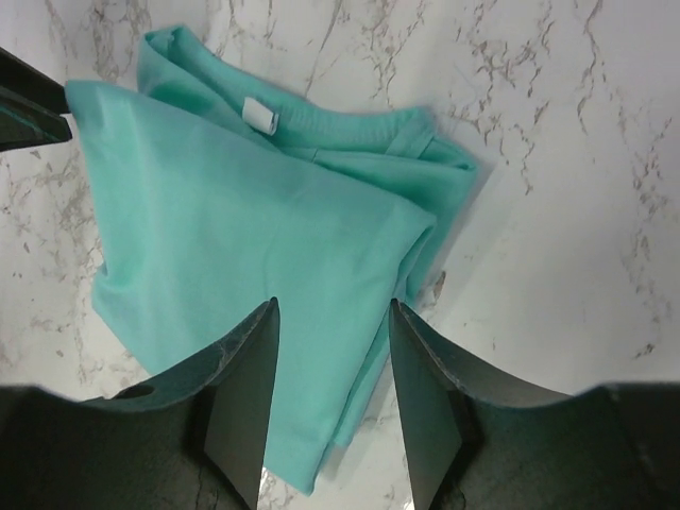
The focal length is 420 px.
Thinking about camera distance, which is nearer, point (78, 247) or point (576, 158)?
point (576, 158)

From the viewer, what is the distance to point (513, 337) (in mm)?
203

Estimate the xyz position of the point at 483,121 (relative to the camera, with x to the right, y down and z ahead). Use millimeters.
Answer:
(68, -63, 194)

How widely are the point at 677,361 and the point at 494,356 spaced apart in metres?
0.074

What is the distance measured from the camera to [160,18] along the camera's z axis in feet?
0.887

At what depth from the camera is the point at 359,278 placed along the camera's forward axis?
0.649 ft

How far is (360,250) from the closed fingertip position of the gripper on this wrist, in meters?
0.053

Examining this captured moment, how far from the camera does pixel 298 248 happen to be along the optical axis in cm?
20.7

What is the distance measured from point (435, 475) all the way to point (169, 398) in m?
0.054

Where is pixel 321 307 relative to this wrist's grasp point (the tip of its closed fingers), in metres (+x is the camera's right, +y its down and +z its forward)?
(-0.007, 0.006, 0.063)

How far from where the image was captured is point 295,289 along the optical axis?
0.216 meters

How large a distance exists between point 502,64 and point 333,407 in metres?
0.191

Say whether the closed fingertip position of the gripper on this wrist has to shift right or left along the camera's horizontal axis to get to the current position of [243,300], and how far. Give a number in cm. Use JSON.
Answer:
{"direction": "left", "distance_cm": 5.0}

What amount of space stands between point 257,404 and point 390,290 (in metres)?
0.099

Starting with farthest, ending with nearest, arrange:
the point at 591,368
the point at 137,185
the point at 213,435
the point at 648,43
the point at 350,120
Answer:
the point at 137,185 > the point at 350,120 > the point at 591,368 > the point at 648,43 > the point at 213,435

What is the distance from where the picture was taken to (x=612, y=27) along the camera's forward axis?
16.7 centimetres

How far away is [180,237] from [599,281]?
0.211 meters

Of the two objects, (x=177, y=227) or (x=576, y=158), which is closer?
(x=576, y=158)

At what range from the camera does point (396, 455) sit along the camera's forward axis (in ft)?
0.798

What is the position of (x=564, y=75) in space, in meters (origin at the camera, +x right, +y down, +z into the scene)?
(0.097, -0.077, 0.176)

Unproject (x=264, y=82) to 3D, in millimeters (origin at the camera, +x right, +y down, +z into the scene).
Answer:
(-43, -102, 242)

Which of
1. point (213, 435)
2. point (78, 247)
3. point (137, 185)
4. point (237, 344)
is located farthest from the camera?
point (78, 247)

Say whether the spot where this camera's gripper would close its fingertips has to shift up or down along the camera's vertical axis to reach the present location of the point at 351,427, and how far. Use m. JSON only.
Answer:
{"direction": "down", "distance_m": 0.076}

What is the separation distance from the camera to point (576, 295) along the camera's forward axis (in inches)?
7.39

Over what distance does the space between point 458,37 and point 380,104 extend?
0.047 meters

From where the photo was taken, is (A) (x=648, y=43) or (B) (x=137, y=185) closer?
(A) (x=648, y=43)

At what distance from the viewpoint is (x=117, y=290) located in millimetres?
296
